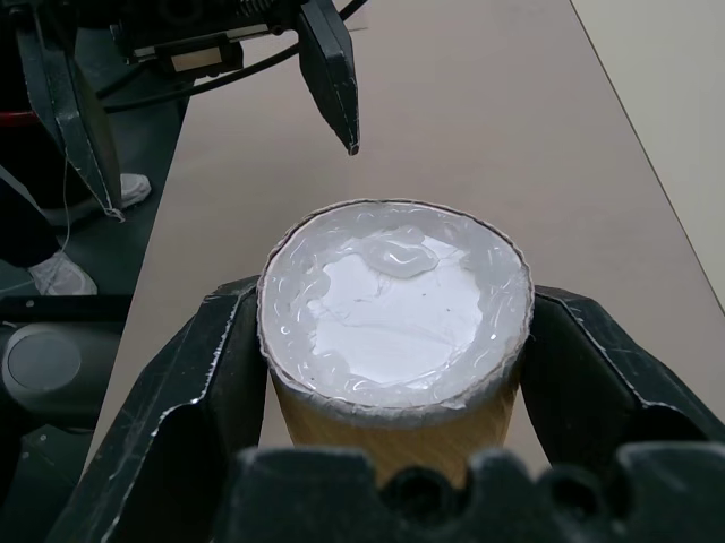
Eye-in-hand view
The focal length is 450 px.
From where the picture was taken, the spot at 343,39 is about 15.6 cm away.
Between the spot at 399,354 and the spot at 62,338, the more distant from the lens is the spot at 62,338.
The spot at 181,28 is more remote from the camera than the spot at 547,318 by 8.0 cm.
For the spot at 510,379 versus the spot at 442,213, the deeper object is the spot at 442,213.
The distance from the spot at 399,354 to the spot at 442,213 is 3.7 cm.
